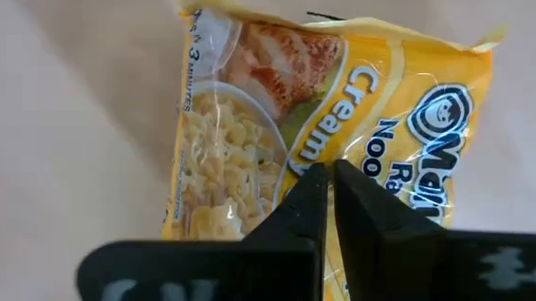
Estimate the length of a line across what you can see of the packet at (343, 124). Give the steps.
True span: about 10.0 cm
Edges: (179, 112), (471, 134)
Apparent span = sqrt((471 - 179)^2 + (134 - 112)^2) = 293 px
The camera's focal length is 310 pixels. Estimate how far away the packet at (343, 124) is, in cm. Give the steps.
Distance = focal length * true span / apparent span = 310 * 10.0 / 293 = 10.6 cm
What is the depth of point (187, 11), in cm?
11.8
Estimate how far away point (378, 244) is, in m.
0.062
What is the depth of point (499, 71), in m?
0.139
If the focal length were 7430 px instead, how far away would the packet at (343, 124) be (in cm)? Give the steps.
Distance = focal length * true span / apparent span = 7430 * 10.0 / 293 = 253.6 cm
